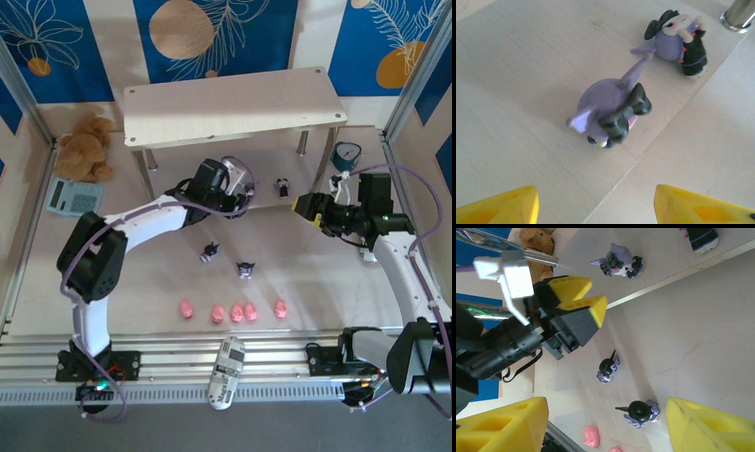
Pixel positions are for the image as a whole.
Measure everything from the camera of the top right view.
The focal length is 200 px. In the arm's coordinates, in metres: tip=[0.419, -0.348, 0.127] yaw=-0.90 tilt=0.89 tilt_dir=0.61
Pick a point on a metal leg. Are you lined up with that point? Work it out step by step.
Metal leg: pixel (740, 12)
Where the gripper would land if it went straight down: (591, 200)
Error right in the picture: about 0.141 m
Error up in the picture: about 0.164 m
Picture right, in the arm's axes = (cos(yaw), sin(yaw)) = (cos(-0.90), sin(-0.90)) = (0.622, -0.783)
Picture up, in the arm's axes = (-sin(yaw), cos(yaw)) = (0.783, 0.622)
Move = error right * picture right + error up * picture up = 0.141 * (0.622, -0.783) + 0.164 * (0.783, 0.622) = (0.216, -0.008) m
New position = tip + move = (0.419, -0.348) + (0.216, -0.008) = (0.635, -0.356) m
Length of the move = sqrt(0.216^2 + (-0.008)^2) = 0.216 m
Lined up (within 0.02 m)? 0.216 >= 0.02, so no
